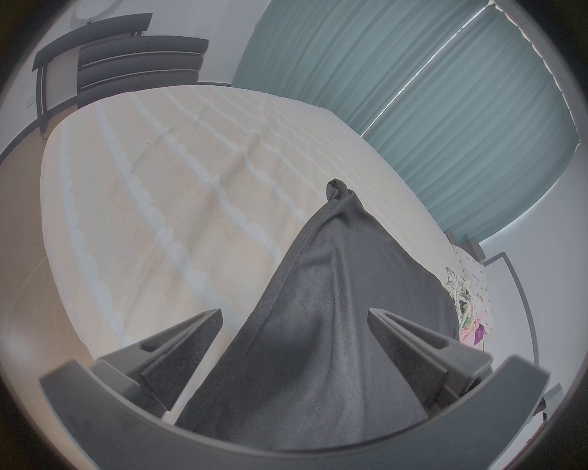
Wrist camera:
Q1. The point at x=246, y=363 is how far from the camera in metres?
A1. 0.100 m

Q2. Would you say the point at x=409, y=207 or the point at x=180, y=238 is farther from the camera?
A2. The point at x=409, y=207

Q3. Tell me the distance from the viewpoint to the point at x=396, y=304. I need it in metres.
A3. 0.221 m

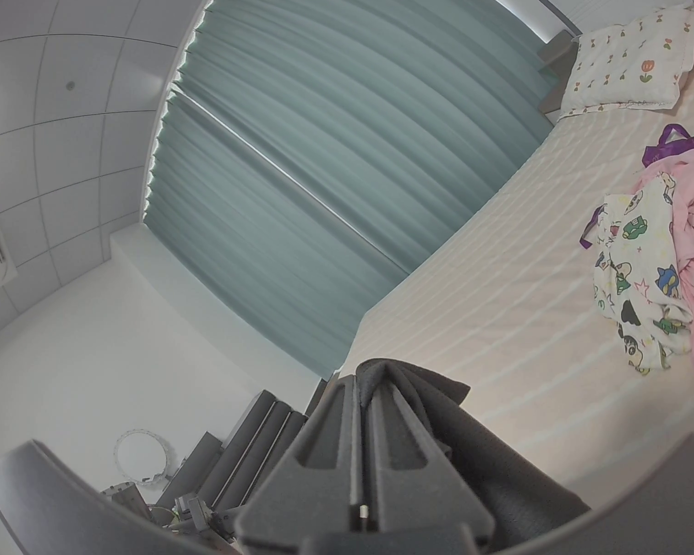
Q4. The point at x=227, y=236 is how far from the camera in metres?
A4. 1.969 m

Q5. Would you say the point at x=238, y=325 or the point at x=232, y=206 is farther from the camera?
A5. The point at x=238, y=325

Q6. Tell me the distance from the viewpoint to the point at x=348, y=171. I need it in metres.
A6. 1.416 m

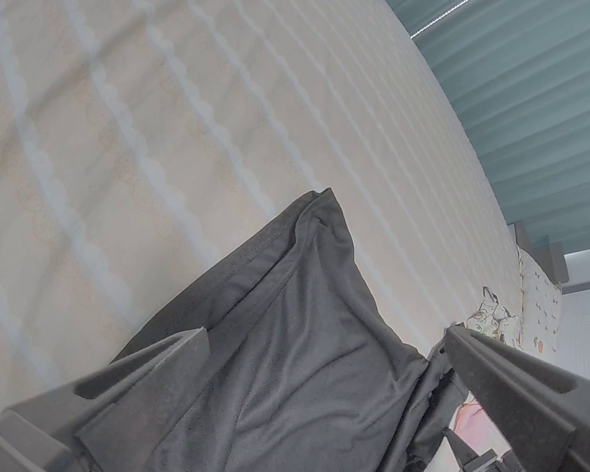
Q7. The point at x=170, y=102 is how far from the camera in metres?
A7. 0.218 m

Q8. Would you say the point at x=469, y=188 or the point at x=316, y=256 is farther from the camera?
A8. The point at x=469, y=188

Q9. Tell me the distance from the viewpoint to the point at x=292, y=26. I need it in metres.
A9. 0.352 m

